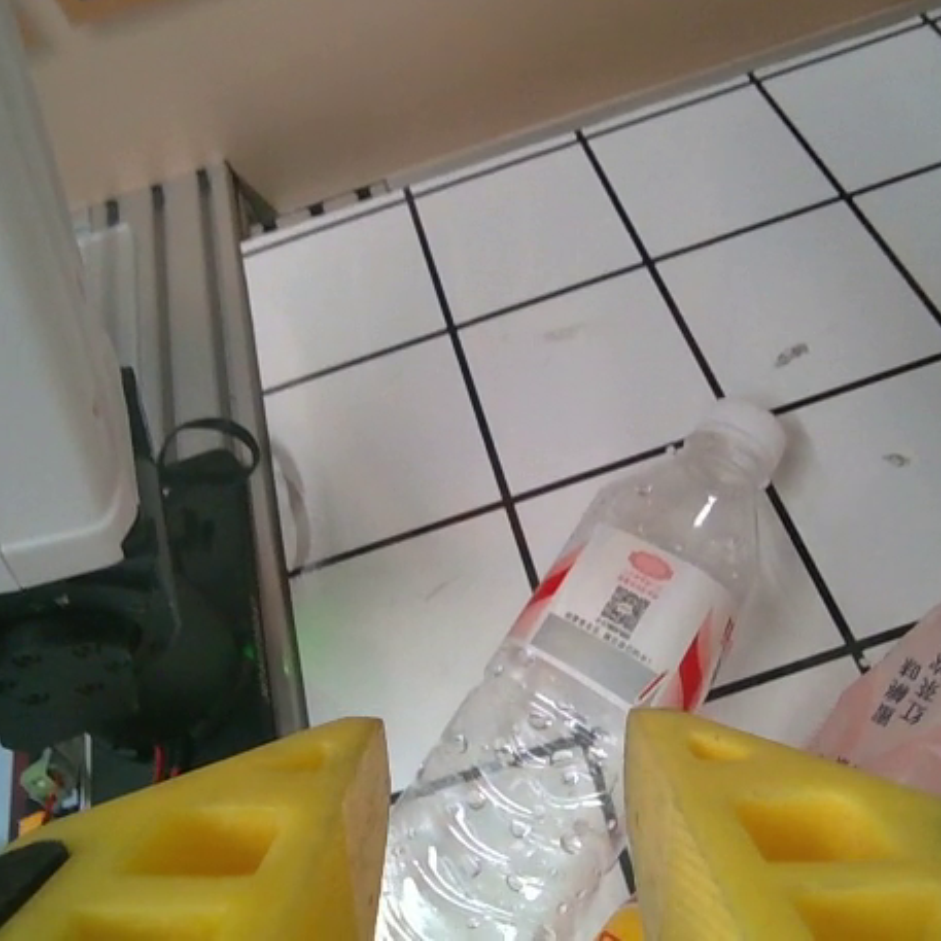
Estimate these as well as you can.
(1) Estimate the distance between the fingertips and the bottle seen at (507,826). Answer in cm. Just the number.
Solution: 15.7
